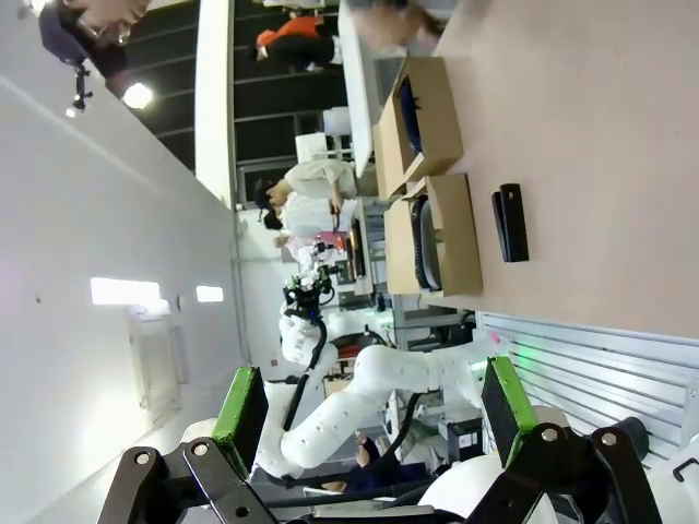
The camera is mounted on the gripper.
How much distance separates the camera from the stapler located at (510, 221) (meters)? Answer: 0.570 meters
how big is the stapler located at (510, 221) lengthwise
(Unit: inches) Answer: 4.8 inches
